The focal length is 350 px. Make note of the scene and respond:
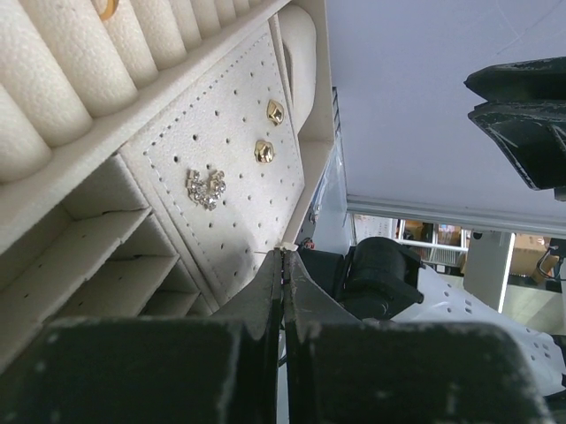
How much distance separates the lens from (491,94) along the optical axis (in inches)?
6.98

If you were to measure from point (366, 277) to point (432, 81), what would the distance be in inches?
13.29

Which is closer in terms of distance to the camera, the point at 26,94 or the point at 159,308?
the point at 26,94

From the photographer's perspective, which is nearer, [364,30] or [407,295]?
[407,295]

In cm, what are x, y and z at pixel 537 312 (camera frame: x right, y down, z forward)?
(300.0, 116.5, 408.4)

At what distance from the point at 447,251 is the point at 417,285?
413.9 cm

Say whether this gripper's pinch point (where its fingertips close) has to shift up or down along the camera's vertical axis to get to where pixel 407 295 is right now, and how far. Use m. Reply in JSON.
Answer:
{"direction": "down", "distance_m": 0.067}

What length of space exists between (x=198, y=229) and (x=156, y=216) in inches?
0.81

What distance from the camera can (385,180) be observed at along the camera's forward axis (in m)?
0.729

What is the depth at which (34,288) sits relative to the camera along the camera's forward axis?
0.085m

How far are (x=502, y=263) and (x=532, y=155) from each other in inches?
33.47

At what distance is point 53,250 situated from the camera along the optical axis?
9.9 centimetres

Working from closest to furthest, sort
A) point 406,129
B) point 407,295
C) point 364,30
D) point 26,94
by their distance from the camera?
point 26,94, point 407,295, point 364,30, point 406,129

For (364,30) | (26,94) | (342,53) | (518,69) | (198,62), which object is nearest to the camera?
(26,94)

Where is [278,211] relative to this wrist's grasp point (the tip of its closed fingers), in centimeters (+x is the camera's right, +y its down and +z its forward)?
(-0.2, -1.9, 3.1)

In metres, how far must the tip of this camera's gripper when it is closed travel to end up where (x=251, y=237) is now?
0.016

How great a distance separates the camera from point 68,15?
74 millimetres

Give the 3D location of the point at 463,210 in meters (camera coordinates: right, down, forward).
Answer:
(0.376, -0.009, 0.727)

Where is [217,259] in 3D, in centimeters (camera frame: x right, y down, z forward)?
(-2.6, 1.7, 12.9)

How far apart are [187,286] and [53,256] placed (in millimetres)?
41

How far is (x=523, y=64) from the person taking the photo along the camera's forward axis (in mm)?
162

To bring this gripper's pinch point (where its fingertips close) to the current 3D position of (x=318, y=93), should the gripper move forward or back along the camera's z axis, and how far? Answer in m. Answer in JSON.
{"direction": "forward", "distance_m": 0.075}

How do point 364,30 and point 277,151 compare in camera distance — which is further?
point 364,30

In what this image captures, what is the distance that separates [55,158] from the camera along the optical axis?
76mm

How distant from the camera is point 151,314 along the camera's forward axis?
11.8cm

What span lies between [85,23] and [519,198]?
76.3 centimetres

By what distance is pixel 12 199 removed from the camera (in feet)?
0.219
